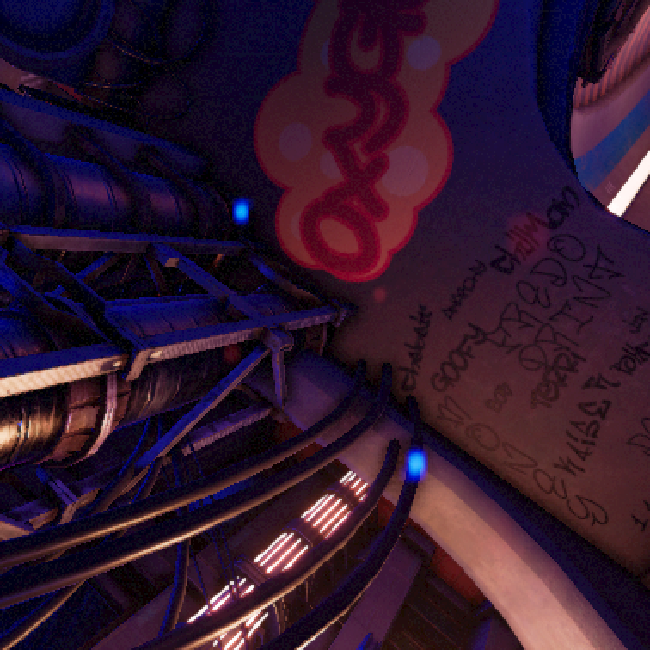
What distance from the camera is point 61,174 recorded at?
7.05m

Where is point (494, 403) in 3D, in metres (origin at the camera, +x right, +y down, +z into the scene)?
(2.92, 1.34, 9.56)

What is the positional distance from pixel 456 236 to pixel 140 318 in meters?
5.68

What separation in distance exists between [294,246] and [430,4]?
190 inches

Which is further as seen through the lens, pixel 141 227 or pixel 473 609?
pixel 473 609

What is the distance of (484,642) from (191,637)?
8.68 metres

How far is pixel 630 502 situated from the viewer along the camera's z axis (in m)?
8.86

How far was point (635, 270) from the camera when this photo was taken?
8.51 m

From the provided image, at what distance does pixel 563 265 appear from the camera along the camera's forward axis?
891cm

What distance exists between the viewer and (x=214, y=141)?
11.3m

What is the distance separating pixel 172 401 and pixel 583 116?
1995 centimetres

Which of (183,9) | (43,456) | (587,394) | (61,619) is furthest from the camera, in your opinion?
(183,9)

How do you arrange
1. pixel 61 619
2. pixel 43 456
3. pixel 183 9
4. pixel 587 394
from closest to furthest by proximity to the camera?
1. pixel 43 456
2. pixel 61 619
3. pixel 587 394
4. pixel 183 9

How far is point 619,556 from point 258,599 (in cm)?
702

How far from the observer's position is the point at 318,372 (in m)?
9.18

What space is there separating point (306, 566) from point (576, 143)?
1992cm

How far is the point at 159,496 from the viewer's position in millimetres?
4762

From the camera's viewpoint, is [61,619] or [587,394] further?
[587,394]

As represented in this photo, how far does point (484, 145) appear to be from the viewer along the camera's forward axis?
9210mm

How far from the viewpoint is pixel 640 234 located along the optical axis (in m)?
8.43

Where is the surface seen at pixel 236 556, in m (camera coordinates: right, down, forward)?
(-1.50, 3.90, 9.31)

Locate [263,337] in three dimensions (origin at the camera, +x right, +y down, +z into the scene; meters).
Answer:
(-0.80, 0.16, 7.16)
